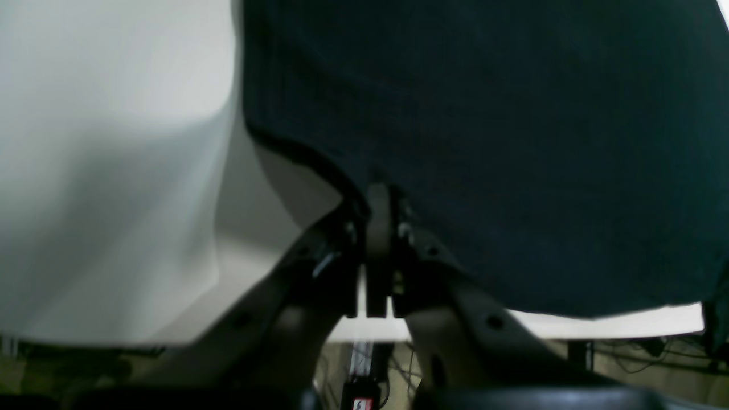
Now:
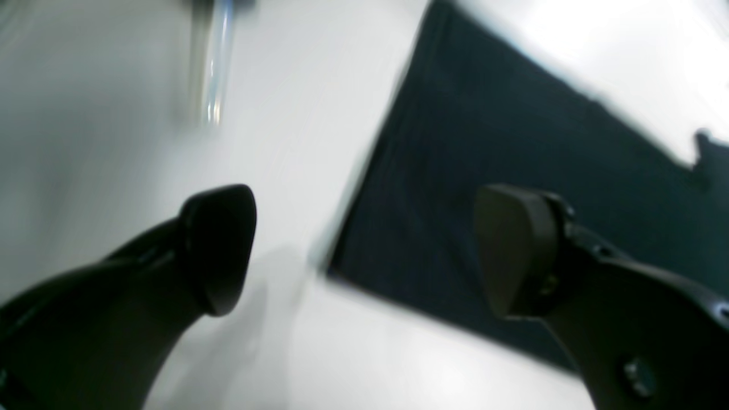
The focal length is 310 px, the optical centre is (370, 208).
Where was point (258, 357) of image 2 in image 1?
[140, 142]
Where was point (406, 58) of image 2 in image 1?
out of view
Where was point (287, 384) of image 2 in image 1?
[190, 165]
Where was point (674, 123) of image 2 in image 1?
out of view
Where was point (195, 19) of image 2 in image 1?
out of view
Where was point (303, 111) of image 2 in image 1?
out of view
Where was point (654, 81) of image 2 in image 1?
out of view
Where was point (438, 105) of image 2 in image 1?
out of view
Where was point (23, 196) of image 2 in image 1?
out of view
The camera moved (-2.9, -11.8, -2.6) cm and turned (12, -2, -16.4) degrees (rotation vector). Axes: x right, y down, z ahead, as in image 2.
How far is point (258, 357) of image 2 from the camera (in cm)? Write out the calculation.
Same point in image 1: (140, 142)
Lens distortion: small
Without the rotation = (140, 142) rotated by (-12, 2, 16.4) degrees = (182, 151)
Disparity in y = 151 - 357 = -206 px
Pixels from centre = 151 - 208 = -57 px
Depth = (focal length * move down - pixels from centre * move ahead) / disparity = (310 * (-11.8) - (-57) * (-2.6)) / (-206) = (-3658 - 148.2) / (-206) = -3806.2 / (-206) = 18.5 cm
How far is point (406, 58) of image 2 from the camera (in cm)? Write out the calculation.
Same point in image 1: out of view, so can't triangulate
Depth by eye ≈ 26.3 cm
